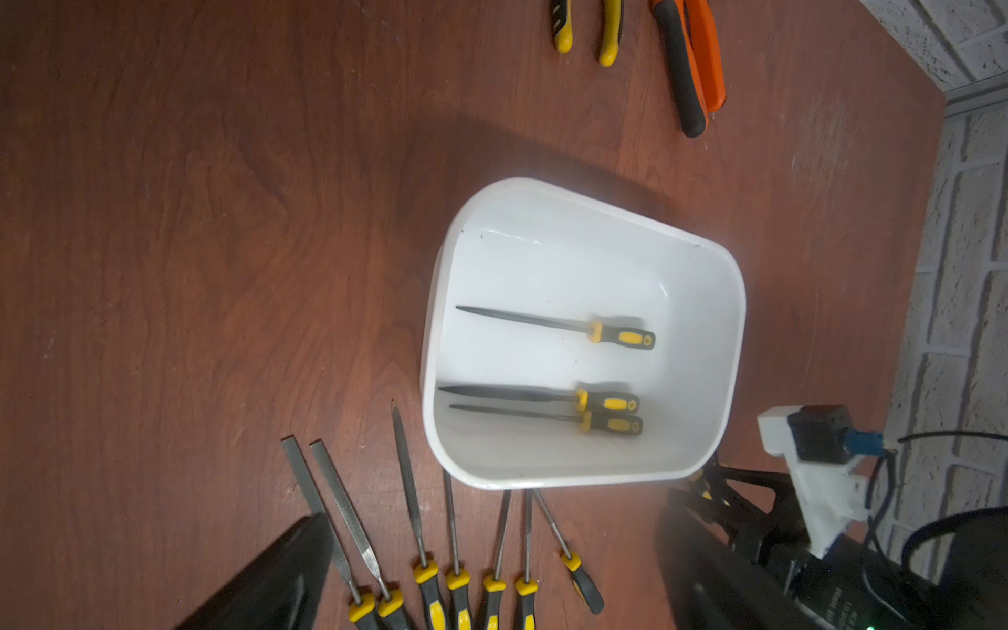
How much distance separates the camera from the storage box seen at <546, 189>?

Depth: 0.200 m.

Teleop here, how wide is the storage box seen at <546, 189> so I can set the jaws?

The storage box seen at <546, 189>: about 0.166 m.

